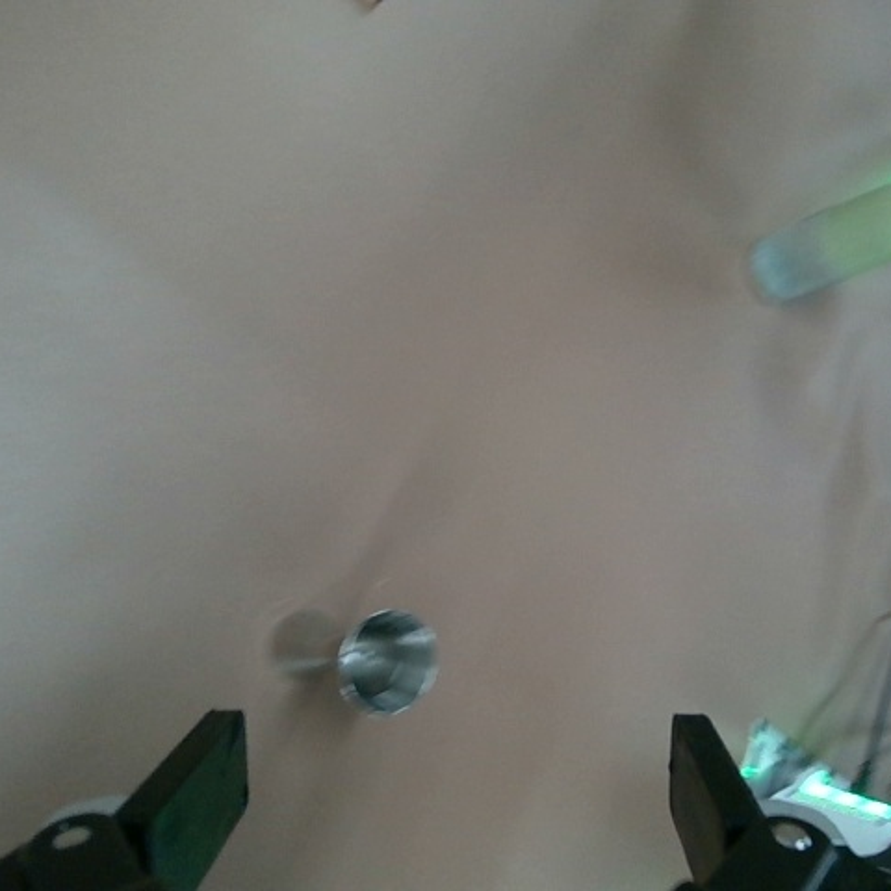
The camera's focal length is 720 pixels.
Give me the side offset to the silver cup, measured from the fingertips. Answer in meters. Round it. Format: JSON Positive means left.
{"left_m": 0.07}
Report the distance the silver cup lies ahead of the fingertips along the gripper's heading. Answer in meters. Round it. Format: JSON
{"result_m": 0.28}
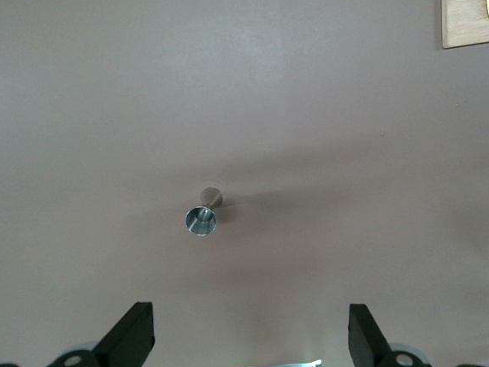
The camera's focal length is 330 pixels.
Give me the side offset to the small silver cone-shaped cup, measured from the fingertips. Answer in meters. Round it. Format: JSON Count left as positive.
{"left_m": 0.11}
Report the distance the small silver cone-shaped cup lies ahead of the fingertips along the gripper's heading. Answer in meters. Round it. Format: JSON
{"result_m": 0.38}
